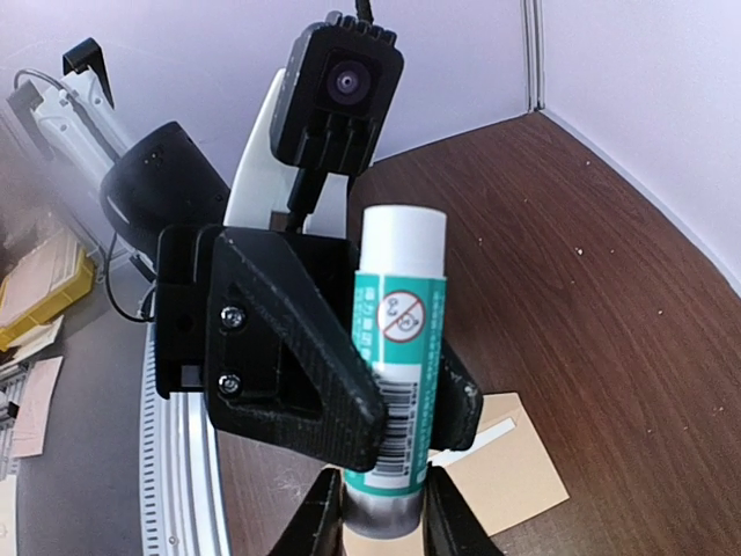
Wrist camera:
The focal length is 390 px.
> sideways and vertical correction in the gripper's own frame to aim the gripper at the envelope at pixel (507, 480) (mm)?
Right: 125 millimetres; down: 228 millimetres
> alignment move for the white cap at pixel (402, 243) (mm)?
Right: 3 millimetres; up: 62 millimetres
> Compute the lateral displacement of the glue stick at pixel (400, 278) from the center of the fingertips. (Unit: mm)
Right: 3 millimetres
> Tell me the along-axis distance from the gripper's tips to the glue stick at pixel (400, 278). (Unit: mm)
Approx. 7 millimetres
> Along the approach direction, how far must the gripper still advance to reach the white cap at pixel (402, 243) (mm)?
Approx. 10 millimetres
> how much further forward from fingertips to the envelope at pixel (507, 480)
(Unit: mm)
Approx. 163 millimetres
